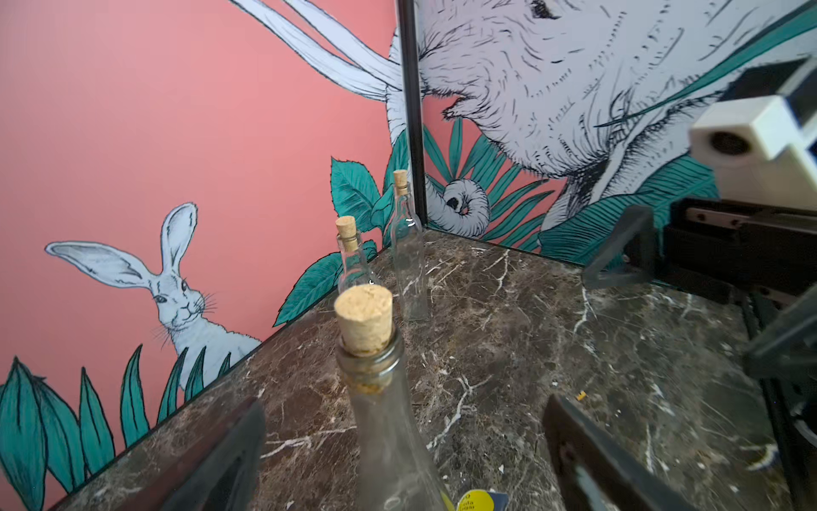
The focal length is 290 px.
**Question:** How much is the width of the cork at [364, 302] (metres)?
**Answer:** Just about 0.020 metres.

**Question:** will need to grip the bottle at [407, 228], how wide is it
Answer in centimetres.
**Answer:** I'd say 5.6 centimetres.

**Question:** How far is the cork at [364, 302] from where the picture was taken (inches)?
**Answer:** Roughly 4.2 inches from the viewpoint.

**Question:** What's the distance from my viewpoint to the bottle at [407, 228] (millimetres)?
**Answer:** Maybe 480 millimetres.

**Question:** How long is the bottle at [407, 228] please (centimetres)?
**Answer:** Best guess, 27.1 centimetres.

